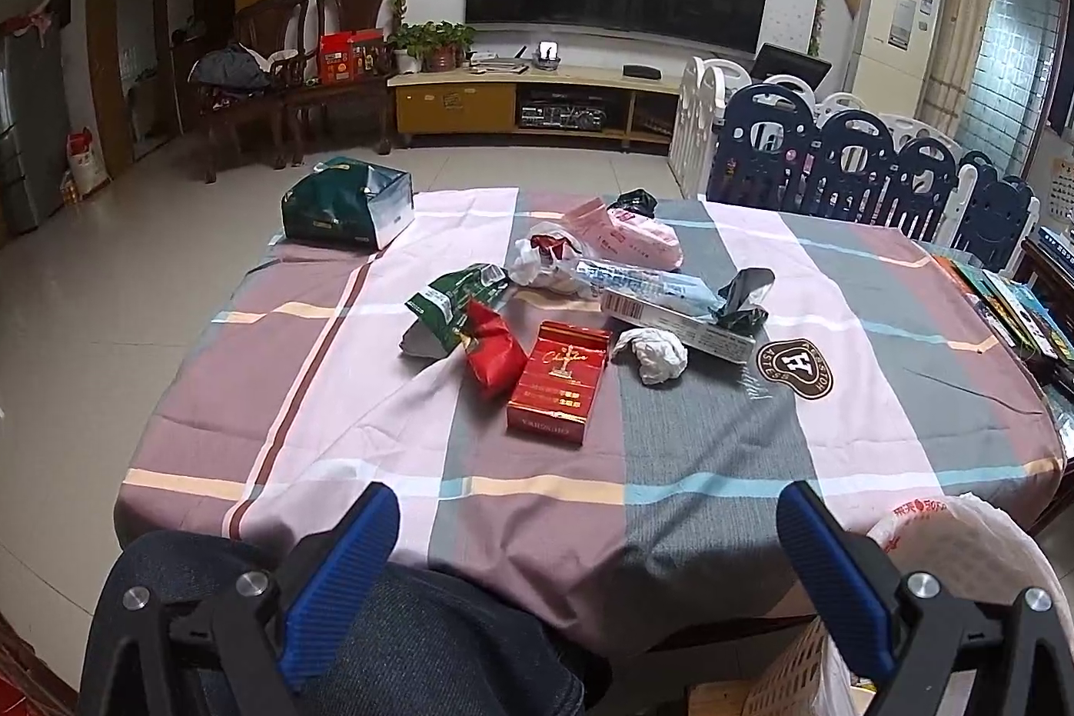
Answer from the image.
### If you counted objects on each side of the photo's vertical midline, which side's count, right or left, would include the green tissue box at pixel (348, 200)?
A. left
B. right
A. left

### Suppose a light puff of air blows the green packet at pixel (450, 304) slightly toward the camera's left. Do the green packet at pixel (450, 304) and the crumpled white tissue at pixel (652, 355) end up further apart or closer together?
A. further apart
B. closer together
A. further apart

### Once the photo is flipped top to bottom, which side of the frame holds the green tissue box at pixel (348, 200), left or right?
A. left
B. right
A. left

